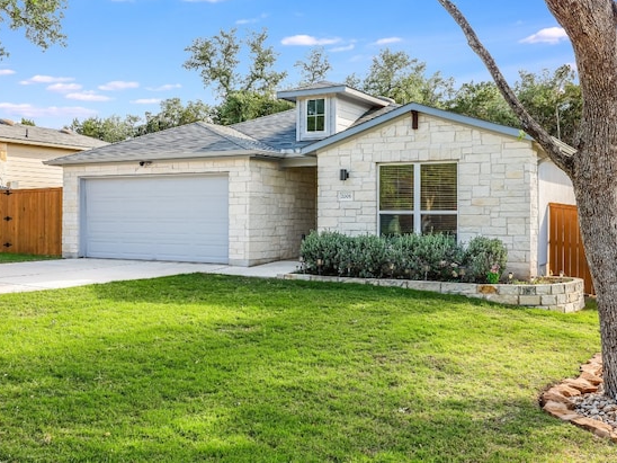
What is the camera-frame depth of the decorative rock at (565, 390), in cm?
501.6
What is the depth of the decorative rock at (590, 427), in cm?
419.1
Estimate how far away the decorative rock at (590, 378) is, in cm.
544.7
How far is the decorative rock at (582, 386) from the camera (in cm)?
519.5
